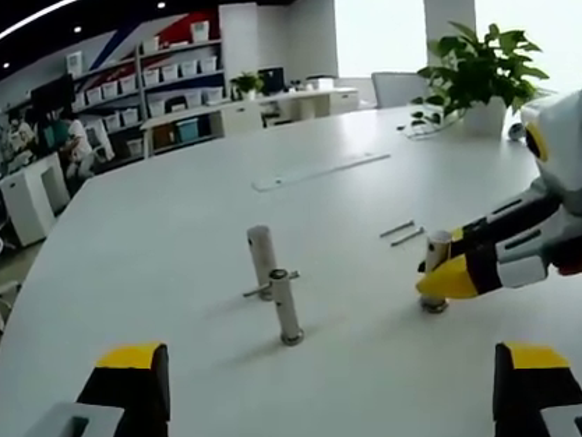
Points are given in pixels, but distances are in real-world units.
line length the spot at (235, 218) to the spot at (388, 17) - 3.81 m
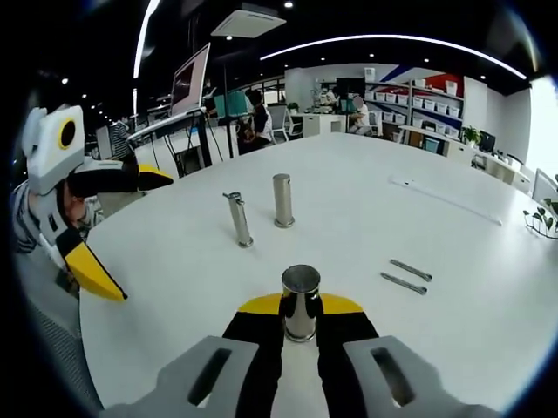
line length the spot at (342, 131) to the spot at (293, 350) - 4.07 m
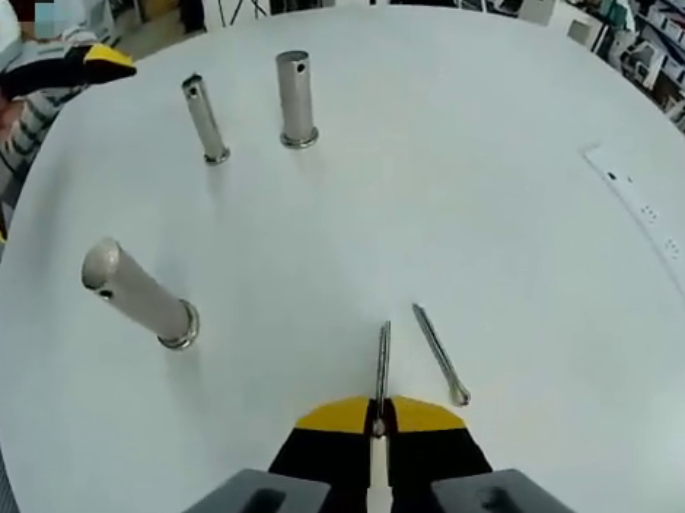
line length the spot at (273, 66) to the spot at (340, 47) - 0.09 m
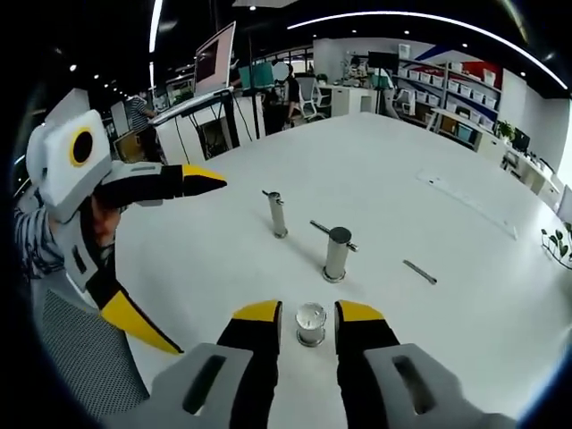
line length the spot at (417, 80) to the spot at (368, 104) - 2.11 m
